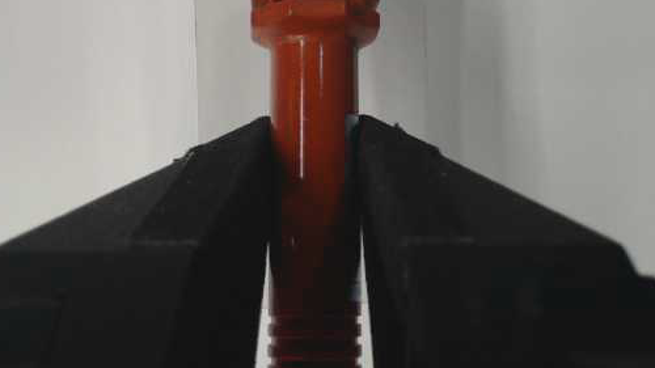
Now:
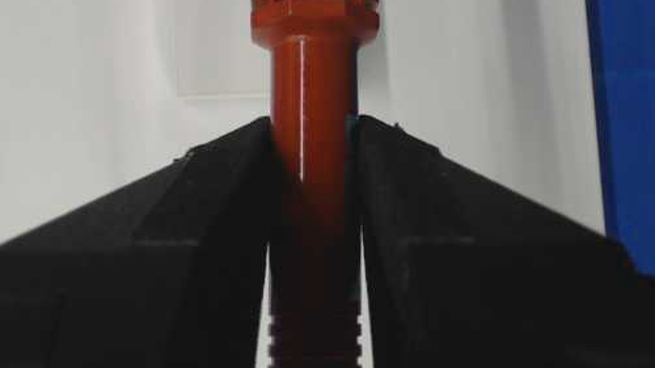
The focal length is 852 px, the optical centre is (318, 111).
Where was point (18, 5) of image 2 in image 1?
[6, 166]
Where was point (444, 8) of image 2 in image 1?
[541, 164]
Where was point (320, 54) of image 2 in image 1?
moved
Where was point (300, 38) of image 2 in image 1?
moved
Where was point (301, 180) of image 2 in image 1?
moved
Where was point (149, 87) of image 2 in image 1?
hidden
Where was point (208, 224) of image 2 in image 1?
on the gripper
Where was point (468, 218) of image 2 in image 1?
on the gripper
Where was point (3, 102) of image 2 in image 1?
out of view
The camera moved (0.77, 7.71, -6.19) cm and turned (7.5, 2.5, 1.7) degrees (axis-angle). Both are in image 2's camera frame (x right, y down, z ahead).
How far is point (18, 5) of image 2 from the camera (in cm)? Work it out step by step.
In image 1: (6, 166)
Lens distortion: small
Without the rotation = (6, 166) rotated by (-7.5, -2.5, -1.7) degrees = (-40, 292)
Disparity in y = 292 - 5 = 287 px
Pixels from centre = 292 - 111 = 181 px
Depth = (focal length * move down - pixels from centre * move ahead) / disparity = (852 * 7.71 - 181 * (-6.19)) / 287 = (6568.92 - (-1120.39)) / 287 = 7689.31 / 287 = 26.8 cm
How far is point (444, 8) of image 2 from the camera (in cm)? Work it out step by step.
In image 1: (541, 164)
Lens distortion: small
Without the rotation = (541, 164) rotated by (-7.5, -2.5, -1.7) degrees = (508, 270)
Disparity in y = 270 - 8 = 262 px
Pixels from centre = 270 - 111 = 159 px
Depth = (focal length * move down - pixels from centre * move ahead) / disparity = (852 * 7.71 - 159 * (-6.19)) / 262 = (6568.92 - (-984.21)) / 262 = 7553.13 / 262 = 28.8 cm
